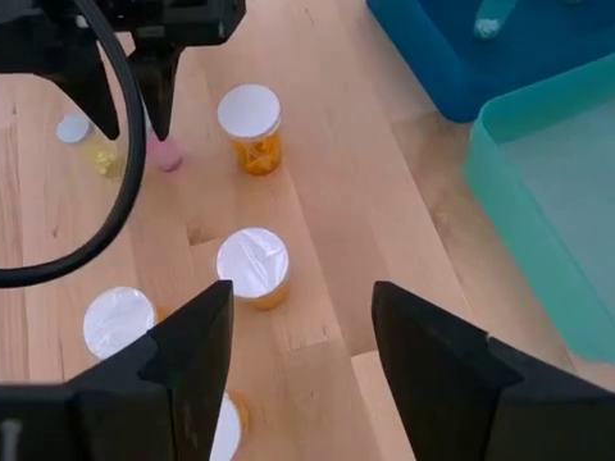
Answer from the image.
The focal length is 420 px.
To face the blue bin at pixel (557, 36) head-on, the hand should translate two hundred forty-six millimetres to the right and eighty-nine millimetres up.
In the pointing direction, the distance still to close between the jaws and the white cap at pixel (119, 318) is one hundred twenty-two millimetres.
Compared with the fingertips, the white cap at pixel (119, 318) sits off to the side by one hundred two millimetres to the left.
